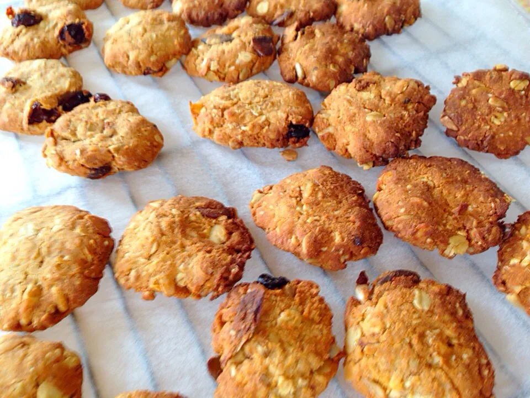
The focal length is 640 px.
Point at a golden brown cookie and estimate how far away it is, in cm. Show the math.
Location: (441, 205)
Edge pixels: (377, 185), (502, 224)
Span in pixels = √((502 - 377)² + (224 - 185)²) = 131 px
Physical span ≈ 6.0 cm
Depth = focal length × physical span / span in pixels = 640 × 6.0 / 131 = 29.3 cm
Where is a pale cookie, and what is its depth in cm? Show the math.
Location: (318, 218)
Edge pixels: (252, 197), (381, 239)
Span in pixels = √((381 - 252)² + (239 - 197)²) = 136 px
Physical span ≈ 6.2 cm
Depth = focal length × physical span / span in pixels = 640 × 6.2 / 136 = 29.2 cm
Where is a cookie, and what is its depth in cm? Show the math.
Location: (183, 249)
Edge pixels: (116, 258), (252, 239)
Span in pixels = √((252 - 116)² + (258 - 239)²) = 137 px
Physical span ≈ 6.1 cm
Depth = focal length × physical span / span in pixels = 640 × 6.1 / 137 = 28.5 cm
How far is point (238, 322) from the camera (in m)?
0.265
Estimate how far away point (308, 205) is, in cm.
29.4
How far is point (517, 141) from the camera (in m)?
0.320
